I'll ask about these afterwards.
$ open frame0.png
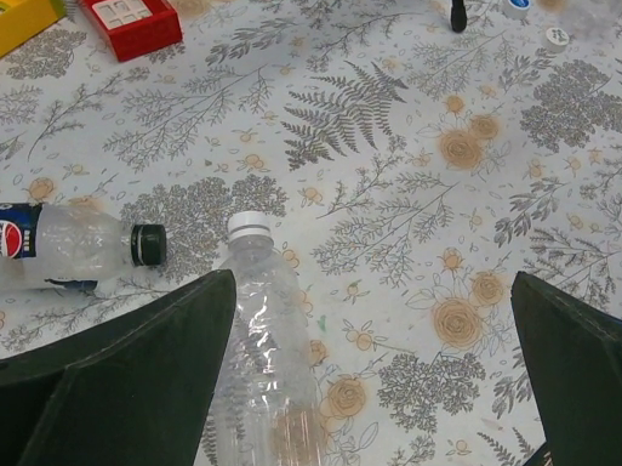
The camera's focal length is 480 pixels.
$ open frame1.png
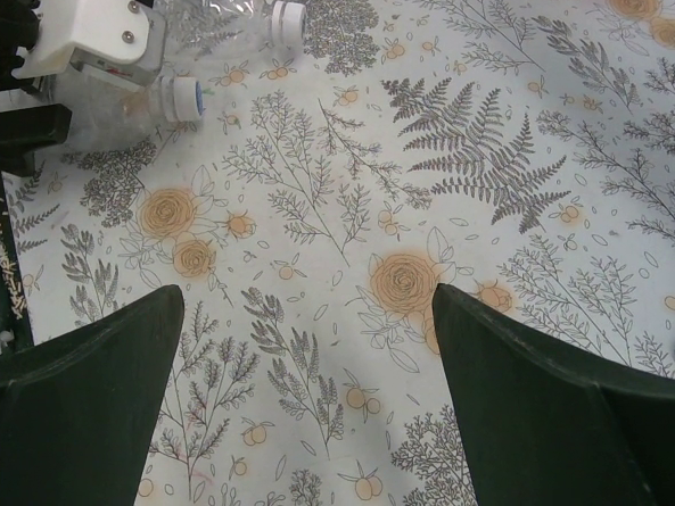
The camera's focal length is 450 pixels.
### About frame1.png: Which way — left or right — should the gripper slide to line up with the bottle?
left

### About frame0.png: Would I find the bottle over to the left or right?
left

